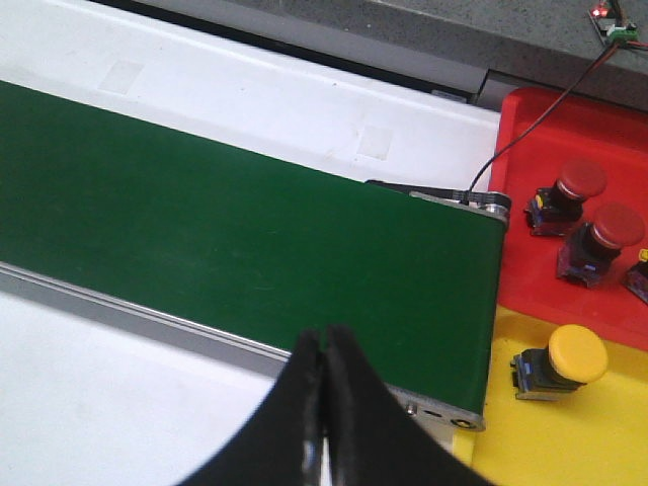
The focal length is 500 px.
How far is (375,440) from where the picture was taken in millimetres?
70

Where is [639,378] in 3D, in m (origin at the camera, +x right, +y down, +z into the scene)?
(0.248, 0.114, 0.392)

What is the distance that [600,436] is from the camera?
371 millimetres

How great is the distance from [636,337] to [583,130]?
0.753 feet

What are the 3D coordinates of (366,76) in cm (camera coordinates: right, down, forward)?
(5.1, -17.4, 56.1)

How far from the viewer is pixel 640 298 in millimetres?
428

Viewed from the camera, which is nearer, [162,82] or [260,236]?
[260,236]

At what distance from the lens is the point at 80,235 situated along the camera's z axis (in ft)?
1.160

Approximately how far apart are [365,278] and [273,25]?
0.333 m

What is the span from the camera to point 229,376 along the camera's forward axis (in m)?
0.381

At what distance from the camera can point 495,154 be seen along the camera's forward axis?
459mm

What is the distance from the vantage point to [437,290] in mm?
350

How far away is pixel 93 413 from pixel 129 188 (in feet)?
0.539

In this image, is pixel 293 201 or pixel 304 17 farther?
pixel 304 17

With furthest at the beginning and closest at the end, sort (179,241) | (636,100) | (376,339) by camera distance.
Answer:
(636,100)
(179,241)
(376,339)

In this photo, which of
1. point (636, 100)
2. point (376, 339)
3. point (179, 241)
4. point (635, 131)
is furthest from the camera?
point (635, 131)

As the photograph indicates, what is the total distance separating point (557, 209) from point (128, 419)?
1.240 feet

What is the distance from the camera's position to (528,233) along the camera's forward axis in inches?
18.03

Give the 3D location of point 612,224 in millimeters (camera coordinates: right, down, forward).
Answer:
(218, -5, 376)

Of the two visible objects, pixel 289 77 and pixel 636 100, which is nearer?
pixel 636 100

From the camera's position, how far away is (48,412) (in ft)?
1.175

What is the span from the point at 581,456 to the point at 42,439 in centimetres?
38.3

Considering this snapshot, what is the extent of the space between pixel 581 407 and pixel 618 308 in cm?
9.5
